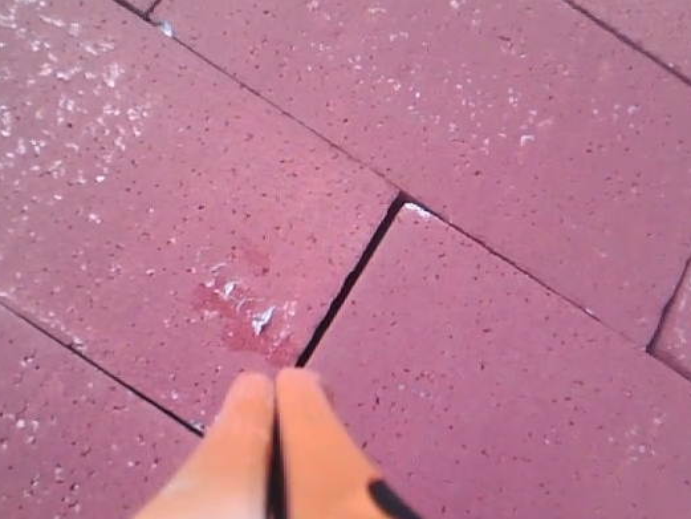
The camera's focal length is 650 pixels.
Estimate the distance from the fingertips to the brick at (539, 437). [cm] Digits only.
16.4

